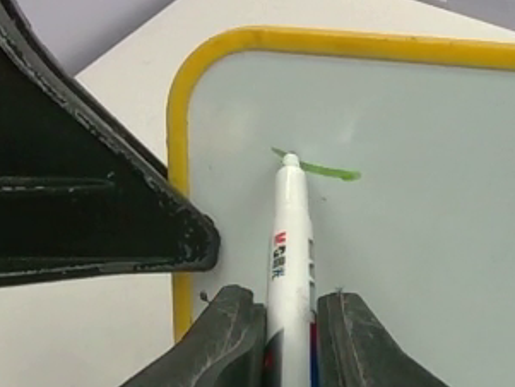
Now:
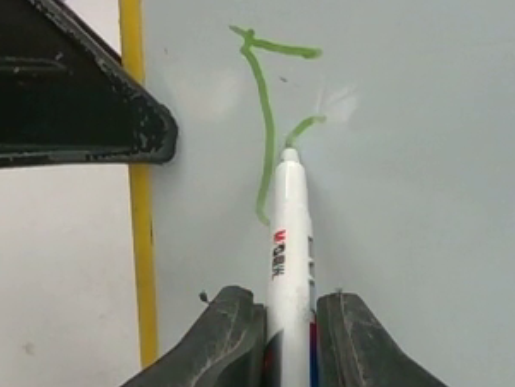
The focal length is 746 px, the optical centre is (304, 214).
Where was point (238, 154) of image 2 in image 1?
hidden
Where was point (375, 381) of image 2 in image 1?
on the gripper
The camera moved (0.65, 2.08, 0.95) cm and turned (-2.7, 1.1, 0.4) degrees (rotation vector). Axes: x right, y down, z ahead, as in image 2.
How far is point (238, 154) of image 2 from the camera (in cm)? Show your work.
Same point in image 1: hidden, so can't triangulate
Depth by eye: about 20.3 cm
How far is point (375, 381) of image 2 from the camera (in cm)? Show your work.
Same point in image 1: it moves with the camera, so can't triangulate
Depth by eye: about 9.3 cm
